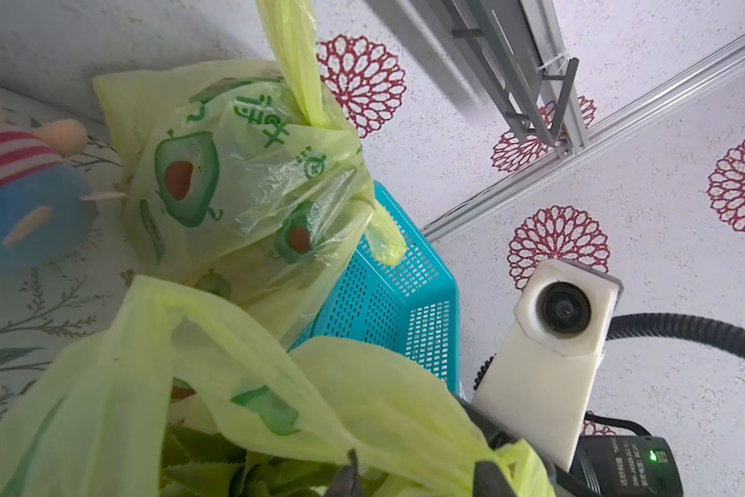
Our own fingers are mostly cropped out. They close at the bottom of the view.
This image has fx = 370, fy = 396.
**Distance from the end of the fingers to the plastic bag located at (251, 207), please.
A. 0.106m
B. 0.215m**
B

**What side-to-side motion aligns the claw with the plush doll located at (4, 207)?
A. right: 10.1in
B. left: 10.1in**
B

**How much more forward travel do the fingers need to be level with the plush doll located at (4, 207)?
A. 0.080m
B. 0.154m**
B

